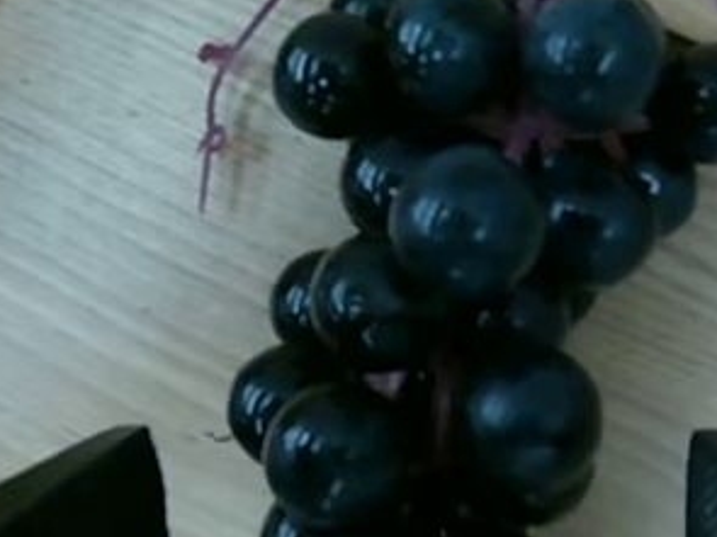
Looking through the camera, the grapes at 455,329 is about 13.9 cm away.
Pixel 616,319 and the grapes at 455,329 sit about 5.1 cm from each other.
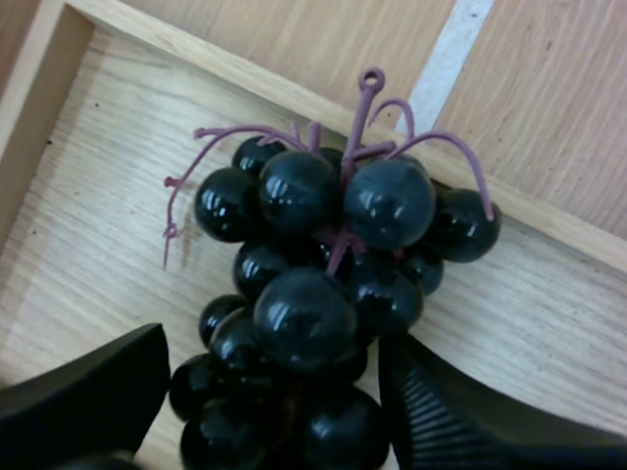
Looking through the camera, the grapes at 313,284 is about 7.7 cm away.
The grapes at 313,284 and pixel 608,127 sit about 11.8 cm from each other.
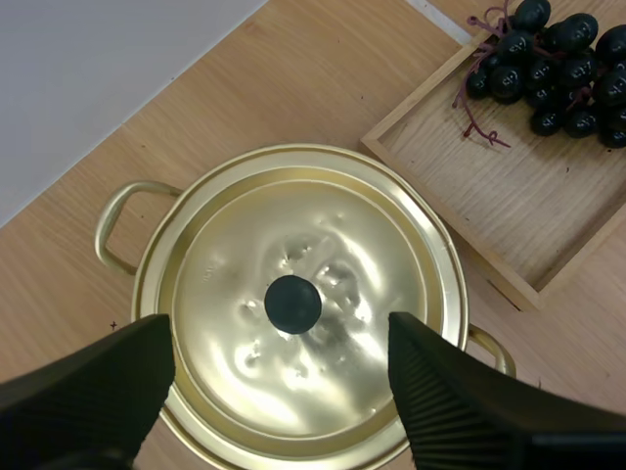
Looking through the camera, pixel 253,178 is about 20.7 cm away.
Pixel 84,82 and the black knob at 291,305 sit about 27.4 cm from each other.
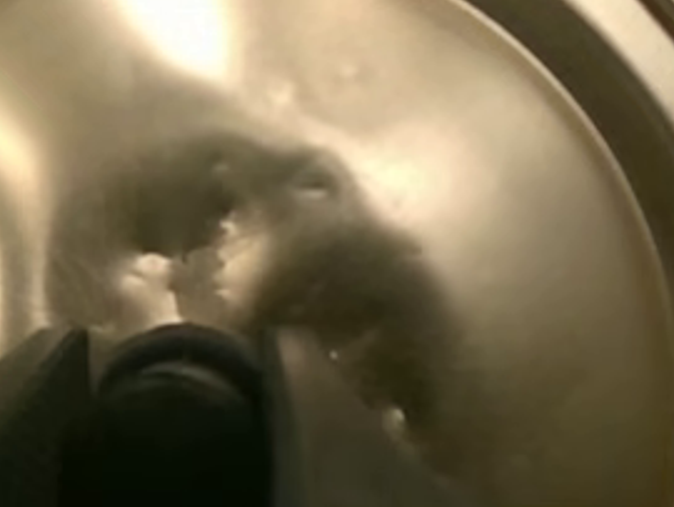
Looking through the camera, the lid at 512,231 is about 13.7 cm away.
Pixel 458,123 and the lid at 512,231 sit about 1.7 cm from each other.
